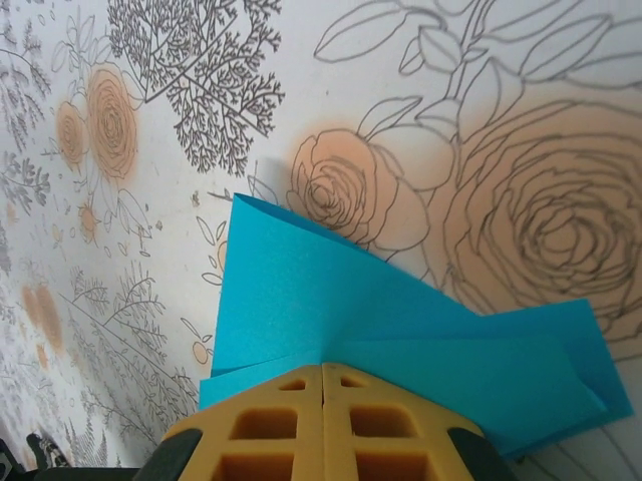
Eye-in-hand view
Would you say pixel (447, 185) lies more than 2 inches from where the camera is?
yes
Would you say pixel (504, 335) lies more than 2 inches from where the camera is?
yes
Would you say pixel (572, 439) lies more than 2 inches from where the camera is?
yes
